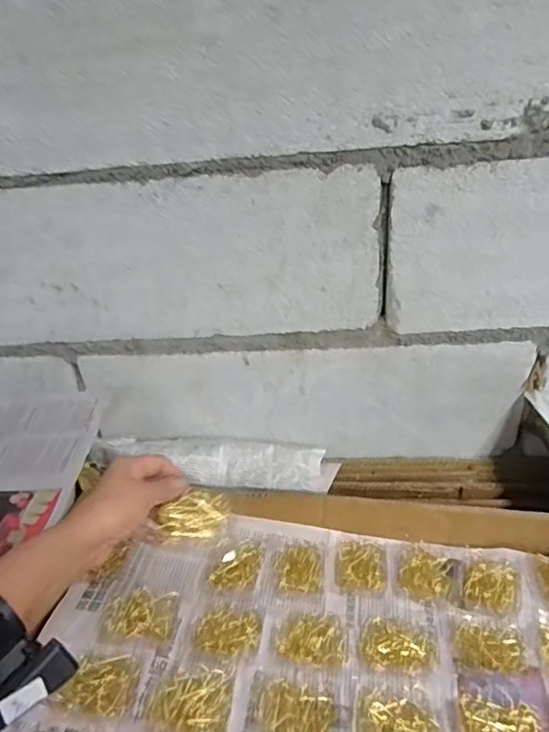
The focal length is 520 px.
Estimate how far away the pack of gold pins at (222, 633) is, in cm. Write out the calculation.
Endpoints: (192, 633), (261, 633)
Physical size ≈ 6.6 cm
Size in the image = 261 − 192 = 69 px
Distance = focal length × physical size / size in the image = 520 × 6.6 / 69 = 49.7 cm
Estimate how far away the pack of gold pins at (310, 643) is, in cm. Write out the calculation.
Endpoints: (276, 640), (345, 640)
Physical size ≈ 6.5 cm
Size in the image = 345 − 276 = 69 px
Distance = focal length × physical size / size in the image = 520 × 6.5 / 69 = 49.0 cm
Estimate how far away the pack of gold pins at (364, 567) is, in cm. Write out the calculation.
Endpoints: (360, 541), (360, 592)
Physical size ≈ 5.5 cm
Size in the image = 592 − 541 = 51 px
Distance = focal length × physical size / size in the image = 520 × 5.5 / 51 = 56.1 cm
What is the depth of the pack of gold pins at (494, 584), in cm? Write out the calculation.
Endpoints: (462, 587), (519, 587)
Physical size ≈ 5.8 cm
Size in the image = 519 − 462 = 57 px
Distance = focal length × physical size / size in the image = 520 × 5.8 / 57 = 52.9 cm
